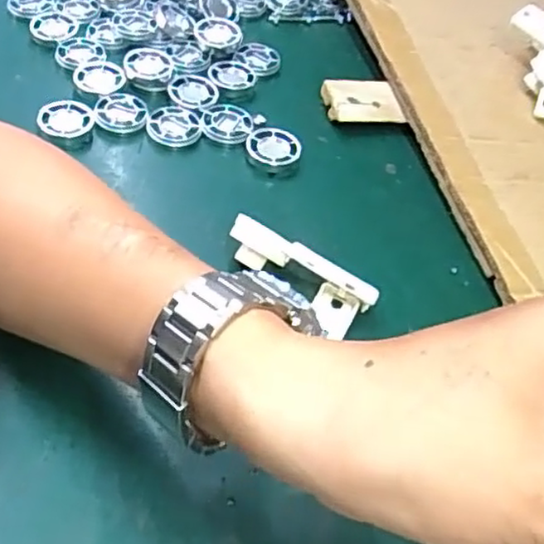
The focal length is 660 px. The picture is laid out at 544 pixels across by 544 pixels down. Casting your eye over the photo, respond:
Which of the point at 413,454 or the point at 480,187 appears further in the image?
the point at 480,187

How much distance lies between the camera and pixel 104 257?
24.7 centimetres

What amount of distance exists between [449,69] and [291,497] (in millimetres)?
381

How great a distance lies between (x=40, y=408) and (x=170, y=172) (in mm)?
200

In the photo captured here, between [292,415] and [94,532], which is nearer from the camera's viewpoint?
[292,415]

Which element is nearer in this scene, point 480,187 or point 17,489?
point 17,489

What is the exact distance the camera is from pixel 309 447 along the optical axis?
0.19 m

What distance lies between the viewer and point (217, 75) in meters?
0.52

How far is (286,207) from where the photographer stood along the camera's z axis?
465 mm

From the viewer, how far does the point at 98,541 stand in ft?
0.99

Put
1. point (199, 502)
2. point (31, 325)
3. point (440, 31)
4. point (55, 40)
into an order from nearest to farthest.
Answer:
point (31, 325) → point (199, 502) → point (55, 40) → point (440, 31)

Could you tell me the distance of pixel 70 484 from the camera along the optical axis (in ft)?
1.03

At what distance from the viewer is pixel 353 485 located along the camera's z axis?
18.9 centimetres

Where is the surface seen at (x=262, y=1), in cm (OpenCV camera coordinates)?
(-0.8, -25.2, 59.9)

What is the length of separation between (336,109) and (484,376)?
355mm

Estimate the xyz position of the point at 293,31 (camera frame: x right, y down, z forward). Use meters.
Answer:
(0.020, -0.225, 0.606)

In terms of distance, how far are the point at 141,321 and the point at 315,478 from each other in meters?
0.08

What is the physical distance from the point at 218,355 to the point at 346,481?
5.2cm

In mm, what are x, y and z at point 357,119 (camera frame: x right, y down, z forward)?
(65, -119, 517)

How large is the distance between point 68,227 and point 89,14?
0.35 meters

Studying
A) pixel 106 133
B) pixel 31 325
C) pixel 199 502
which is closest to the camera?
pixel 31 325

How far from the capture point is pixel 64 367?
1.144 ft

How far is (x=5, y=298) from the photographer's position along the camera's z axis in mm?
278
